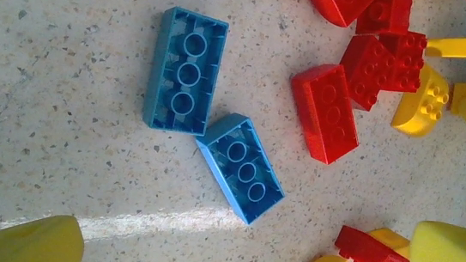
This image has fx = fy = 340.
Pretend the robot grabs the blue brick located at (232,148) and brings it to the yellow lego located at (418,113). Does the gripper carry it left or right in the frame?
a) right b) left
a

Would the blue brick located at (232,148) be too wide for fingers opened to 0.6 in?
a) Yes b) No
a

